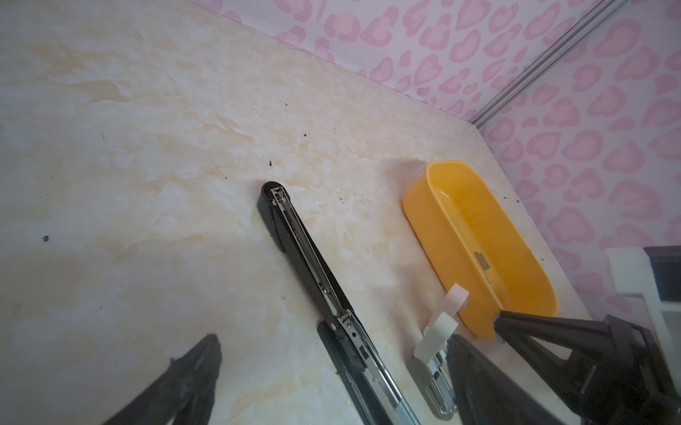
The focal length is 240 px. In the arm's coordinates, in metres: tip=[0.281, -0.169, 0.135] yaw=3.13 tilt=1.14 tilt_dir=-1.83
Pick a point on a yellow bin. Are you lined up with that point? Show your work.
Yellow bin: pixel (479, 233)
Going straight down, the gripper lands at: (251, 370)
Offset right in the picture ≈ 0.355 m
Offset up in the picture ≈ 0.196 m
Picture right, in the arm's axes = (cos(yaw), sin(yaw)) = (cos(3.13), sin(3.13)) = (-1.000, 0.012)
Picture up, in the arm's axes = (-sin(yaw), cos(yaw)) = (-0.012, -1.000)
Move = offset right × picture right + offset up × picture up = 0.355 × (-1.000, 0.012) + 0.196 × (-0.012, -1.000) = (-0.357, -0.192) m
New position = tip + move = (0.281, -0.169) + (-0.357, -0.192) = (-0.076, -0.361) m
Distance to move = √((-0.357)² + (-0.192)²) = 0.405 m
Lined up (within 0.02 m)? 0.405 ≥ 0.02, so no
